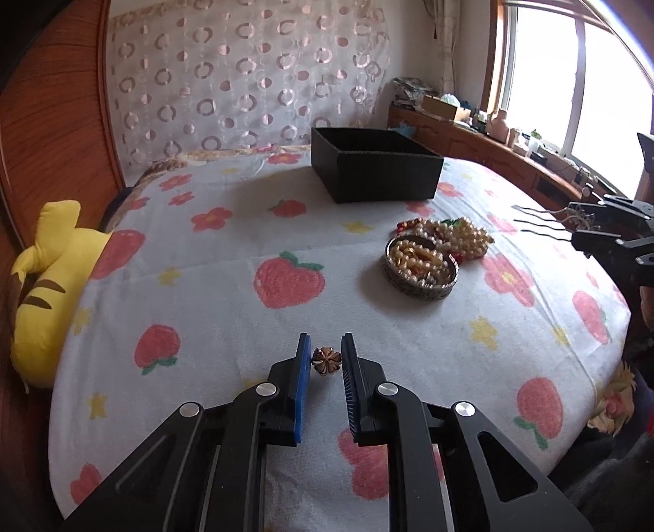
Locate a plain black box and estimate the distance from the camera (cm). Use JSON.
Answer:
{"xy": [380, 172], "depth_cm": 23.5}

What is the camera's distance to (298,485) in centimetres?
8.2

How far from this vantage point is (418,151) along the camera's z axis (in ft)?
0.910

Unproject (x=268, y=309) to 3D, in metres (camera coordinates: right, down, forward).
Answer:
(-0.036, 0.019, 0.152)

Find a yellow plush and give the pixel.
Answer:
[45, 277]

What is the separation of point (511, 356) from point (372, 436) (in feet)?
0.428

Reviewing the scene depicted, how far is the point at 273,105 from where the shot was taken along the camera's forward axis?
161.5 centimetres

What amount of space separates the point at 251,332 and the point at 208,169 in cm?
30.4

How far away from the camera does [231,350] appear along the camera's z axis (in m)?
0.130

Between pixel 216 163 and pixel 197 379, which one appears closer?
pixel 197 379

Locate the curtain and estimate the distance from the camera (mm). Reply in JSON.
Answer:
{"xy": [245, 81], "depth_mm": 1390}

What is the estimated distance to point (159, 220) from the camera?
225 mm

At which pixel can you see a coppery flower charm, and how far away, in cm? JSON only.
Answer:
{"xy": [327, 359], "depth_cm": 12.1}

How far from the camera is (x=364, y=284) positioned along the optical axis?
172 millimetres

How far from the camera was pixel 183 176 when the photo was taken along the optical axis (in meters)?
0.315

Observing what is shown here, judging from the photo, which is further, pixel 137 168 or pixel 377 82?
pixel 377 82

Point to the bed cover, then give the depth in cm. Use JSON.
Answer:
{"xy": [229, 261], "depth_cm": 18.1}

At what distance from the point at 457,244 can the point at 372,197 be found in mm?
103

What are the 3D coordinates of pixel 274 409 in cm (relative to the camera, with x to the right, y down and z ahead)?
(-1.7, 4.2, 7.2)

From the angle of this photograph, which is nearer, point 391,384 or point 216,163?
point 391,384

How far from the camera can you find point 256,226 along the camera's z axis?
21.7cm

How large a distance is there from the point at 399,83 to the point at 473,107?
69.2 cm
